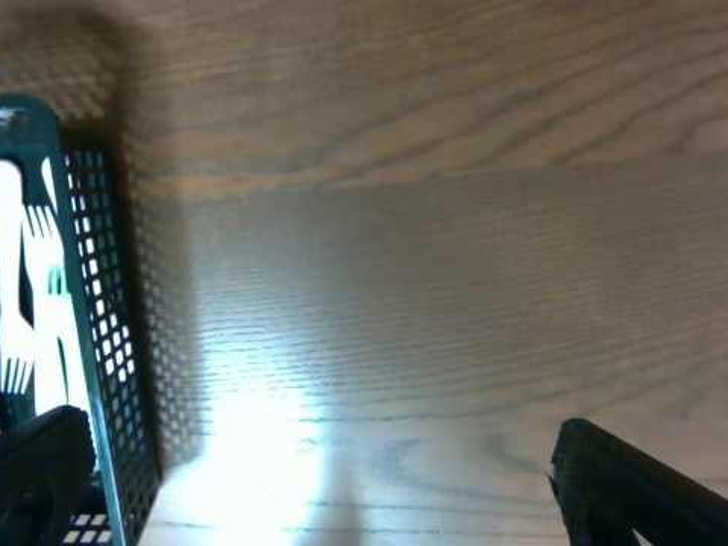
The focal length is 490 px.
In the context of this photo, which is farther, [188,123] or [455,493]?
[455,493]

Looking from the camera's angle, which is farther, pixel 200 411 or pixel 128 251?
pixel 200 411

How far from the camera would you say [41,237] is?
30.9 centimetres

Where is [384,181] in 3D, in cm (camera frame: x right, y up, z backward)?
(1.2, 5.9, -31.8)

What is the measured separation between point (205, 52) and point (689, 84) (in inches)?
11.63

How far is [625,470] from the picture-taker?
0.078 m

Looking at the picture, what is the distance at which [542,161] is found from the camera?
31.9 centimetres

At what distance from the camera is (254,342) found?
1.108 feet

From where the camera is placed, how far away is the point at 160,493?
1.180 feet

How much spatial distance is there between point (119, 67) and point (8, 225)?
129 mm

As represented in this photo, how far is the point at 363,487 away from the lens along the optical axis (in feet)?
1.188

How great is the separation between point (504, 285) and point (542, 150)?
0.088 m

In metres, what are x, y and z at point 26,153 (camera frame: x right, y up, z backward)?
(-0.221, 0.078, -0.301)

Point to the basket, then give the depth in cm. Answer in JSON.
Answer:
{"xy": [97, 304], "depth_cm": 26.7}

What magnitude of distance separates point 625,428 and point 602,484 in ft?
1.037

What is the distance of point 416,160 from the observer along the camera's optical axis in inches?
12.46

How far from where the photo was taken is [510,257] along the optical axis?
13.02 inches
